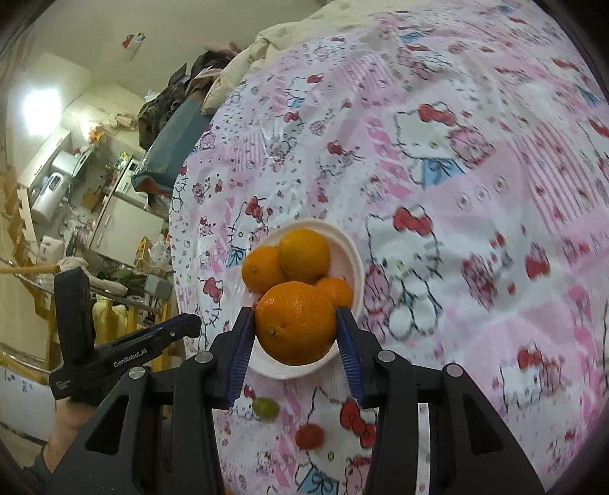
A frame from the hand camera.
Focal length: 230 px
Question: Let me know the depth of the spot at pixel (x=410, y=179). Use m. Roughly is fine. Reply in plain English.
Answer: The distance between the lens and the spot at pixel (x=410, y=179) is 0.23 m.

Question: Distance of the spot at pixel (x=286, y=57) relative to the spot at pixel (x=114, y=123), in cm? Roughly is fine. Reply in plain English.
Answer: The spot at pixel (x=114, y=123) and the spot at pixel (x=286, y=57) sit about 277 cm from each other.

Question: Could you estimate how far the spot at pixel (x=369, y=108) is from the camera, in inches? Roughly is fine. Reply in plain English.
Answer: The spot at pixel (x=369, y=108) sits 12 in from the camera.

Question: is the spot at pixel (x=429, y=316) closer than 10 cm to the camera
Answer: nope

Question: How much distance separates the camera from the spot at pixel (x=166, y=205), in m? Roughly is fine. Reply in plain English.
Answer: Along the camera's viewing axis, the spot at pixel (x=166, y=205) is 0.81 m out.

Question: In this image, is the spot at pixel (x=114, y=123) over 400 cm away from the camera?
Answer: nope

